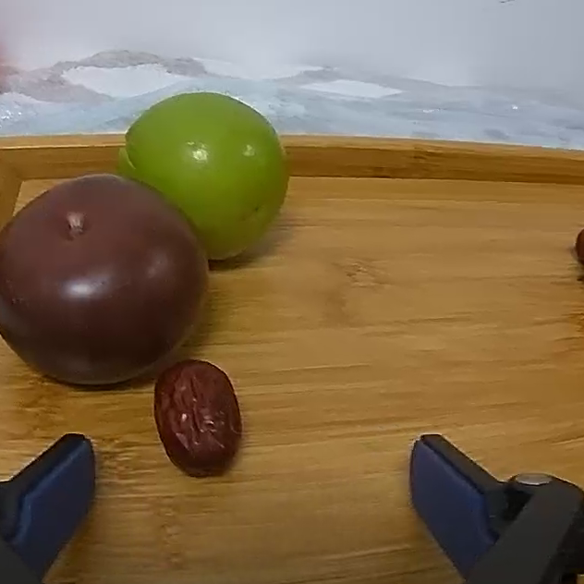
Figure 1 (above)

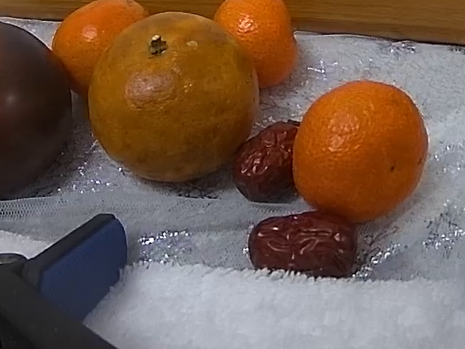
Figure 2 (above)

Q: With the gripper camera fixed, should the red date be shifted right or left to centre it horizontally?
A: left
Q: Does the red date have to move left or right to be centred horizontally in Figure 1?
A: right
